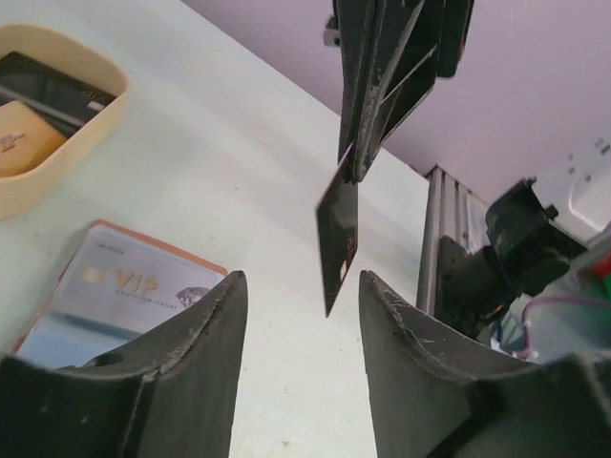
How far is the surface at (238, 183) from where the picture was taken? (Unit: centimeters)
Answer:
Approximately 41.3 cm
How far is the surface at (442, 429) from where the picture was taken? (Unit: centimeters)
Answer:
Approximately 5.8 cm
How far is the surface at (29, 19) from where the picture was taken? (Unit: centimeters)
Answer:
Approximately 40.9 cm
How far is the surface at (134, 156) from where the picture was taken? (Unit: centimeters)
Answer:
Approximately 36.2 cm
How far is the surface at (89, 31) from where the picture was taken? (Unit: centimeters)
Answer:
Approximately 44.9 cm
